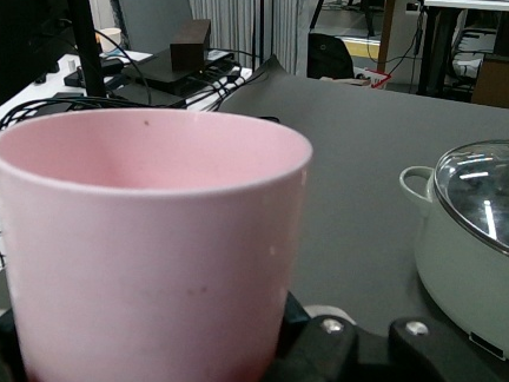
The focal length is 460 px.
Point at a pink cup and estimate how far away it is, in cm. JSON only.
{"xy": [151, 219], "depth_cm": 9.5}
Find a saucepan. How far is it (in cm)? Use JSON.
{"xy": [491, 201], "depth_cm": 44.9}
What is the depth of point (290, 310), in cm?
14.2
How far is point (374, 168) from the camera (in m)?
0.778
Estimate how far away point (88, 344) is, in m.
0.106
